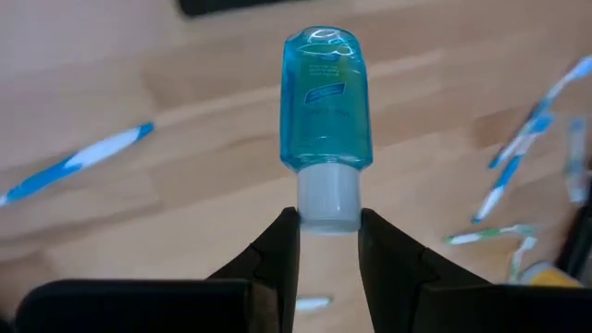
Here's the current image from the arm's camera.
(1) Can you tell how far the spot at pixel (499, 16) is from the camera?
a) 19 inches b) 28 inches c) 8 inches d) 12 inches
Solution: d) 12 inches
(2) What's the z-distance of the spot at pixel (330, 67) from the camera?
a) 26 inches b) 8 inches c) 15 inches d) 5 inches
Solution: d) 5 inches
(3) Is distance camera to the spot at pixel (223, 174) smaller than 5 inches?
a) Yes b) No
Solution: b) No
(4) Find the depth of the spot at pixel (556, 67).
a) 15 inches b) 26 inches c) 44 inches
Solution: a) 15 inches
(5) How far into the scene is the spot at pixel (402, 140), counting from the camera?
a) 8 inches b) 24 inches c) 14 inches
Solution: c) 14 inches
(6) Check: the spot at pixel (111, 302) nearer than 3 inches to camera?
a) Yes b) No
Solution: a) Yes
